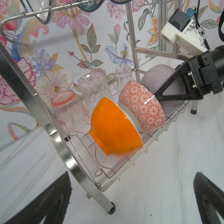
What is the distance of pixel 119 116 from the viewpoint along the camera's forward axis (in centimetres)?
20.9

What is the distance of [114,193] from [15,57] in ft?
1.499

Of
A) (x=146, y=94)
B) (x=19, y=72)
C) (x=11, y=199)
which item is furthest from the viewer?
(x=11, y=199)

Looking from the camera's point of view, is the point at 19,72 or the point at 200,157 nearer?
the point at 19,72

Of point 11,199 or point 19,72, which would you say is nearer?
point 19,72

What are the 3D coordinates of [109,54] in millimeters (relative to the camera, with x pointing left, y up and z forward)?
(7, 258, 606)

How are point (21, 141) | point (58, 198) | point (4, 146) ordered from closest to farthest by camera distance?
1. point (58, 198)
2. point (21, 141)
3. point (4, 146)

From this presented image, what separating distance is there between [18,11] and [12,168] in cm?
40.3

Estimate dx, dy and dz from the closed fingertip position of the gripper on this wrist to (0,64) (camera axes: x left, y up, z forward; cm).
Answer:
(11.9, 9.2, 4.4)

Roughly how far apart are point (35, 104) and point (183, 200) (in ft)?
0.878

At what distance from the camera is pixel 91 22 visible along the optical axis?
0.510 meters

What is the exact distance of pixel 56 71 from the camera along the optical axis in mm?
505

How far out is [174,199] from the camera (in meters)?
0.213

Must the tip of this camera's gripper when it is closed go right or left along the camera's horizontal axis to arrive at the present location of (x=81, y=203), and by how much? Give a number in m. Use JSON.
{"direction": "left", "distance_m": 0.073}

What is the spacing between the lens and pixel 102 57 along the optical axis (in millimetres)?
593

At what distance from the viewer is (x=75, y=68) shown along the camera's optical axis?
54.0 centimetres

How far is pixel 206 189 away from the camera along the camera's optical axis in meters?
0.072

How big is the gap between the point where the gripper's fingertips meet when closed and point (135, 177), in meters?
0.190

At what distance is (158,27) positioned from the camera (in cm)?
69.4

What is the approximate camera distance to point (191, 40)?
19.9 cm

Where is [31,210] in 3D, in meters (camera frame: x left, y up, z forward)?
(0.039, -0.046, 0.071)

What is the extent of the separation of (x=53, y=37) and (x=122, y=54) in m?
0.310

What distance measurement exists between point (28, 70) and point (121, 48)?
0.401m

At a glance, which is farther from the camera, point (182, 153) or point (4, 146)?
point (4, 146)

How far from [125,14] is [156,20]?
22.3 cm

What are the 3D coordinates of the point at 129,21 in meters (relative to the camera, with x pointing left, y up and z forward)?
(-0.056, 0.260, 0.375)

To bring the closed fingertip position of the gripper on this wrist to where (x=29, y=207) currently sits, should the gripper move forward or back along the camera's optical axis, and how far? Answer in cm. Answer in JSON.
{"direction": "back", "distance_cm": 2.1}
